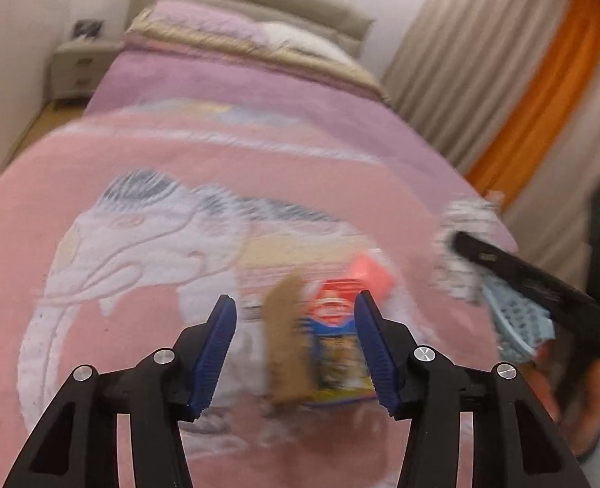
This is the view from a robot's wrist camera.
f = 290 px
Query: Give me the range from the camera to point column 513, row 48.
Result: around 1.285 m
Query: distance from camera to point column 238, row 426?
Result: around 0.146 m
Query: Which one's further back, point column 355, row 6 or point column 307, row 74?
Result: point column 355, row 6
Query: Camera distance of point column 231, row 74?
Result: around 1.106 m
